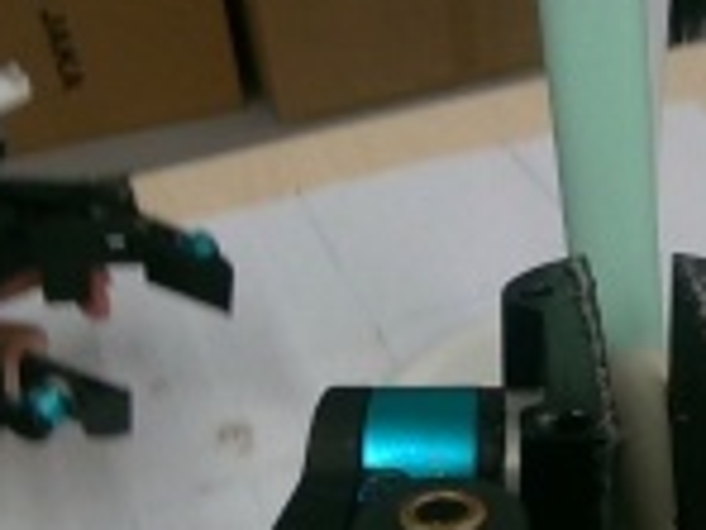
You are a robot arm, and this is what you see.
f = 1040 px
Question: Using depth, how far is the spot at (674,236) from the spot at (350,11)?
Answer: 1.48 metres

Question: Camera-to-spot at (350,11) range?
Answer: 1.93 metres

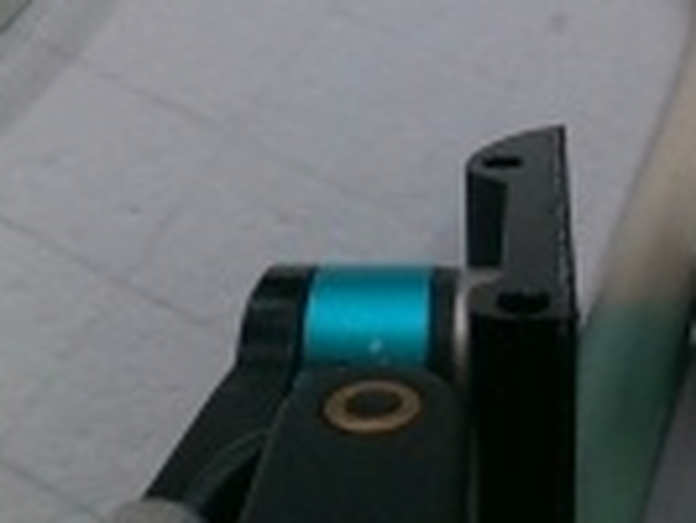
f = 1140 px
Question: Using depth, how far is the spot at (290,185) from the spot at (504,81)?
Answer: 0.03 metres

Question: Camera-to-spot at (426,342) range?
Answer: 0.08 metres

